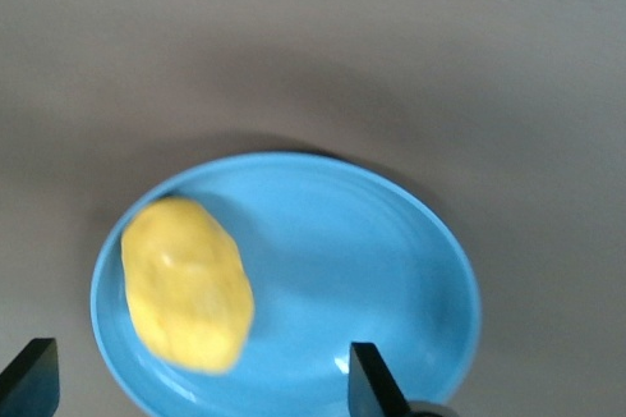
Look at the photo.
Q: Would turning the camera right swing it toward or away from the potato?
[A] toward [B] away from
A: B
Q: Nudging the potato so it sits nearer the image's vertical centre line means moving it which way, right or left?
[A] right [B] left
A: A
